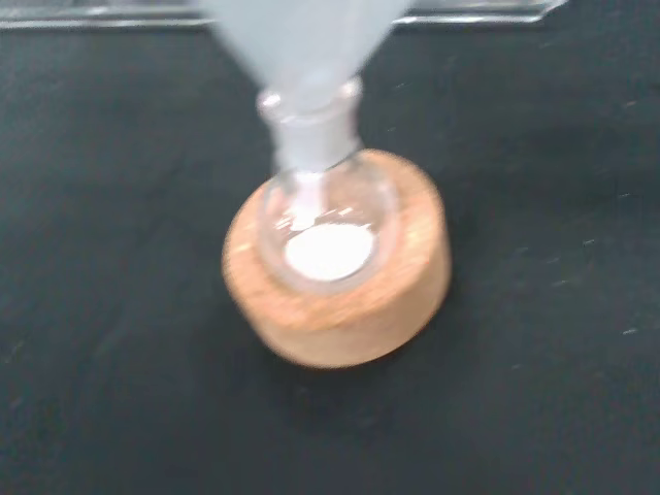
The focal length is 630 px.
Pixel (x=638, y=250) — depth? Roughly 225 mm
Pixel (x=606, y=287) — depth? Roughly 220 mm
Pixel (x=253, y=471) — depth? Roughly 211 mm
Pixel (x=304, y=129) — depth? Roughly 176 mm
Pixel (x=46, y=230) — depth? Roughly 305 mm
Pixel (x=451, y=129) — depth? Roughly 282 mm
